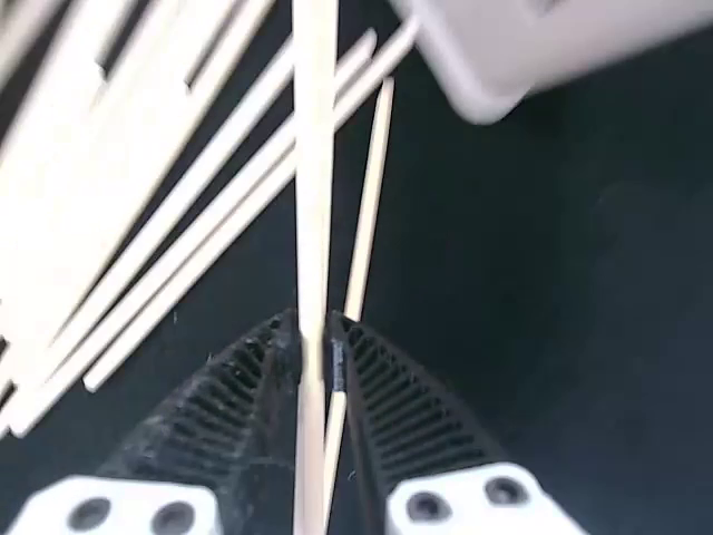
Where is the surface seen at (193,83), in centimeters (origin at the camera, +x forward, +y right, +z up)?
(18.6, -5.7, 6.5)

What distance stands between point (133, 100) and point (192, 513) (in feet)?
0.501

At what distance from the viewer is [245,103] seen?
0.193m

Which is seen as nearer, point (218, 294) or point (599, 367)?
point (218, 294)

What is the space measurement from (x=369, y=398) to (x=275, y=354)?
24 mm

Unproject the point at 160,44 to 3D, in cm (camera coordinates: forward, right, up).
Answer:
(18.1, -6.7, 7.7)

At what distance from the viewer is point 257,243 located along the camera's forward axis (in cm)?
20.0

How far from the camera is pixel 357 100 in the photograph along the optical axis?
20.5cm

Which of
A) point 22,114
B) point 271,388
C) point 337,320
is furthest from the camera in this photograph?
point 22,114

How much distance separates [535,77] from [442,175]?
0.052 m

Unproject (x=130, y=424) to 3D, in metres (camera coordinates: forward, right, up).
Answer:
(0.195, -0.084, -0.063)

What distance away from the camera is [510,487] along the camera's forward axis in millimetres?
79

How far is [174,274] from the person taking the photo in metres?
0.194

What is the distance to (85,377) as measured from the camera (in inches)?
7.47

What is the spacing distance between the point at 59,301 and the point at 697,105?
0.295 metres

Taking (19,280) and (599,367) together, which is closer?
(19,280)

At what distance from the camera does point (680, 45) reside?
239 mm

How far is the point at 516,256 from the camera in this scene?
9.07 inches

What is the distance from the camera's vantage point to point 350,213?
0.686 ft

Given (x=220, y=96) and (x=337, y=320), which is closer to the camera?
(x=337, y=320)

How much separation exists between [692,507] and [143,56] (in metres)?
0.344

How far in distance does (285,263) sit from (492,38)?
114 millimetres

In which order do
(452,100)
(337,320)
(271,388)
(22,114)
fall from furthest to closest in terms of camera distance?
(452,100)
(22,114)
(337,320)
(271,388)
